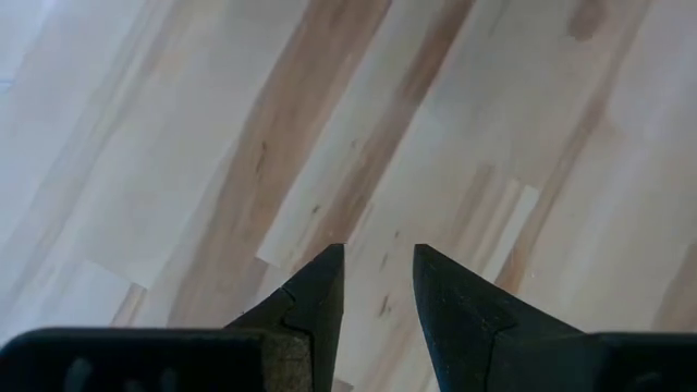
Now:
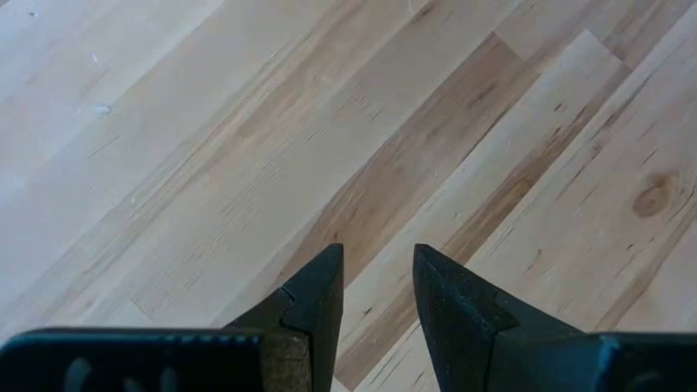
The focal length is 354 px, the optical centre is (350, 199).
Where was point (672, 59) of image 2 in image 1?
out of view
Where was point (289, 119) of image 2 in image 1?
[187, 44]
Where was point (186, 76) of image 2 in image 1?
[75, 31]
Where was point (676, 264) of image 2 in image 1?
[629, 80]
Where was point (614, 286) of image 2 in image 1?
[567, 121]
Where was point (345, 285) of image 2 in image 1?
[287, 191]
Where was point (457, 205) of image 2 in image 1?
[379, 81]
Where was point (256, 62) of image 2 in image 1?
out of view
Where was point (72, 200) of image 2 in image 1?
[4, 181]
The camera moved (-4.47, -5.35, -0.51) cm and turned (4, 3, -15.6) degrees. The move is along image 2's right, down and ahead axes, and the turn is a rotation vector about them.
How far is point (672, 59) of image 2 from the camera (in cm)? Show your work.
In image 1: out of view, so can't triangulate
Depth ≈ 24.3 cm
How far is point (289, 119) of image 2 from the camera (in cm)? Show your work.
In image 1: (187, 44)
Lens distortion: small
With the camera's turn undone = (187, 44) rotated by (-4, -3, 15.6) degrees = (214, 30)
Parallax in y = 30 - 119 = -89 px
Pixels from centre = 30 - 199 = -169 px
Depth = (focal length × move down - pixels from centre × move ahead) / parallax = (354 × (-5.35) - (-169) × (-0.51)) / (-89) = (-1893.9 - 86.19) / (-89) = -1980.09 / (-89) = 22.2 cm
